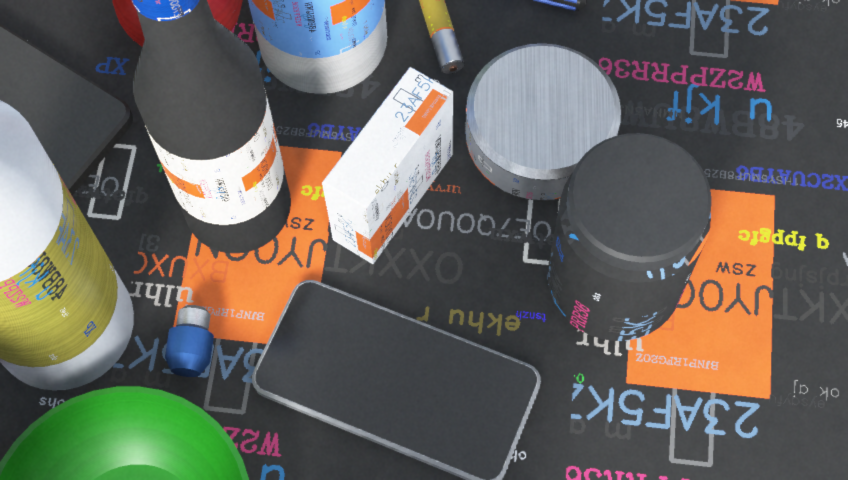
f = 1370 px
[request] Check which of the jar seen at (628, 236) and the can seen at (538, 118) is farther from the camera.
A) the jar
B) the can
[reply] B)
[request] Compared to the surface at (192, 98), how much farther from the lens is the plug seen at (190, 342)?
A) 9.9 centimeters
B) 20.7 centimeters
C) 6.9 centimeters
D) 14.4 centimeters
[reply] A)
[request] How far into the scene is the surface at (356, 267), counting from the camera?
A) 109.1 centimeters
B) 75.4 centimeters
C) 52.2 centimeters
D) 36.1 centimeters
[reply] B)
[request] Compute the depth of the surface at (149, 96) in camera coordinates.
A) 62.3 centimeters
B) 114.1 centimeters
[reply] A)
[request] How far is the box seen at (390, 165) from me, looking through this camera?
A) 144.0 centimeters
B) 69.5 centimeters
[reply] B)
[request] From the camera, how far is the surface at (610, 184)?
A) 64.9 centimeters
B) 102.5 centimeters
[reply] A)
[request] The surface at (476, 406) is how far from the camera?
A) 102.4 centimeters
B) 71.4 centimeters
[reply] B)
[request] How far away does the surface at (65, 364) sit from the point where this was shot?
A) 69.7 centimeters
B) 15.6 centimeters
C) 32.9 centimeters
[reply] A)
